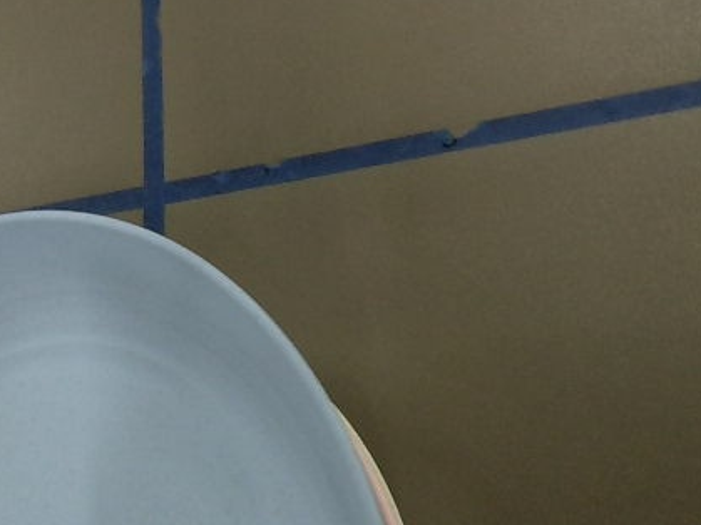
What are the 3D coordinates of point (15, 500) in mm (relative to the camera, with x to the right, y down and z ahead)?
(-90, 64, 206)

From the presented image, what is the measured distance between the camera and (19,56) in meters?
0.354

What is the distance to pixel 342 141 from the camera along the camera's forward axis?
300mm

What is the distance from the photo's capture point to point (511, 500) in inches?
9.93

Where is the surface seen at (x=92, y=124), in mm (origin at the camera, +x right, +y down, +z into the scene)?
(-111, -60, 333)

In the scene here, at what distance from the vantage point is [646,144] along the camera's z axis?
0.881 ft

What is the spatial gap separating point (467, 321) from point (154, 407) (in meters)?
0.116

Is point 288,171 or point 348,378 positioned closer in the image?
point 348,378

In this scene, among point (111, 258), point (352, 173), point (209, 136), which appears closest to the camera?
point (111, 258)

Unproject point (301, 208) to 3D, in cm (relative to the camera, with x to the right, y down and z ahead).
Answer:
(-1.9, -2.1, 29.7)

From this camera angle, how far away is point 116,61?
0.338 meters

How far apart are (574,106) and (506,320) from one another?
0.081 metres

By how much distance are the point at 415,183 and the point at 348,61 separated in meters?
0.059

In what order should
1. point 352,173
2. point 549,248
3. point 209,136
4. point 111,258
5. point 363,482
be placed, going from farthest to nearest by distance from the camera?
1. point 209,136
2. point 352,173
3. point 549,248
4. point 111,258
5. point 363,482

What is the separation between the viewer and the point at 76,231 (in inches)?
7.42

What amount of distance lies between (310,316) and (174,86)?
119mm

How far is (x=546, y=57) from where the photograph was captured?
0.937 feet

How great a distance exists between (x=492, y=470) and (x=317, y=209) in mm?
114

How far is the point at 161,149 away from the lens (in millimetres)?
320

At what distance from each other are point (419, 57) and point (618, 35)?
7.2 cm

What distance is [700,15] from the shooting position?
27.4 cm

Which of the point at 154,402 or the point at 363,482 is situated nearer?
the point at 363,482

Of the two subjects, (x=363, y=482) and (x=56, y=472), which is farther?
(x=56, y=472)
